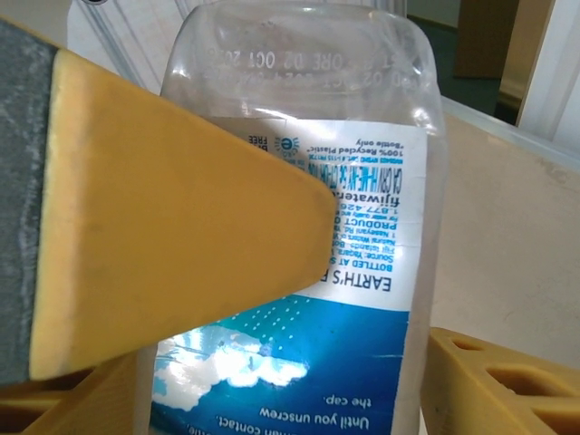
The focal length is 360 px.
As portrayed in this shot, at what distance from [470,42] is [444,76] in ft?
0.715

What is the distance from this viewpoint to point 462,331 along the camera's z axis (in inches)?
15.58

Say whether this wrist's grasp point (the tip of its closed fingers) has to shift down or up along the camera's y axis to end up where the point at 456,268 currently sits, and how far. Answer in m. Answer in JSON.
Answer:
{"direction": "down", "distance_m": 0.033}

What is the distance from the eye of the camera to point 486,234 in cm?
46.9

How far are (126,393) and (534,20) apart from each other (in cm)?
70.1

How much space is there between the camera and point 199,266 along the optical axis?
1.67 inches

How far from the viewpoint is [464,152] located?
575 millimetres

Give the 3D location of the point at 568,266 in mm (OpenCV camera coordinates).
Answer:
(330, 61, 415)

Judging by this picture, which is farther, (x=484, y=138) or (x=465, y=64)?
(x=465, y=64)

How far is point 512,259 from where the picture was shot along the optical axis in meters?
0.437

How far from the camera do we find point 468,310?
40.9 centimetres

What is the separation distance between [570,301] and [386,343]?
1.477ft

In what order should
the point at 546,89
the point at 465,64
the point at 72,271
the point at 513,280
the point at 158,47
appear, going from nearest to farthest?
the point at 72,271 < the point at 513,280 < the point at 158,47 < the point at 546,89 < the point at 465,64

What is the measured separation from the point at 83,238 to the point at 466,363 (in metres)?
0.072

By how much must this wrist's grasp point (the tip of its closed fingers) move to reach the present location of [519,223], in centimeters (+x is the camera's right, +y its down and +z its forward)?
(30.6, -2.3, 37.4)

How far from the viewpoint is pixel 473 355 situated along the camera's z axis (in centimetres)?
7.4

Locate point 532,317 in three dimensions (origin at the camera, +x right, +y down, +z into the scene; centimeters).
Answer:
(26.8, 11.2, 38.8)

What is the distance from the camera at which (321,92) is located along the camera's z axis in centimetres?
6.1

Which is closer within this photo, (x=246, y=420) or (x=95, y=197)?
(x=95, y=197)

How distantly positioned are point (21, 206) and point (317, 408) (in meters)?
0.053

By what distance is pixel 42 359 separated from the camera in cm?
3.7

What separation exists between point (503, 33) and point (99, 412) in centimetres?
221.5

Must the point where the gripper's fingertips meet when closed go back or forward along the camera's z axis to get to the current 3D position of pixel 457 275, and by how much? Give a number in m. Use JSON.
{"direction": "forward", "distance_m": 0.347}

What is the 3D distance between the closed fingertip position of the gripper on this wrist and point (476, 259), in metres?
0.427

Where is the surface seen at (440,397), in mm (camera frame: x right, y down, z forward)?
(34, 40, 78)

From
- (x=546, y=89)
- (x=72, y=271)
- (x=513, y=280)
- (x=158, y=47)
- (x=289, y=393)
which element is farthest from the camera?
(x=546, y=89)

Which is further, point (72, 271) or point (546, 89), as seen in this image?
point (546, 89)
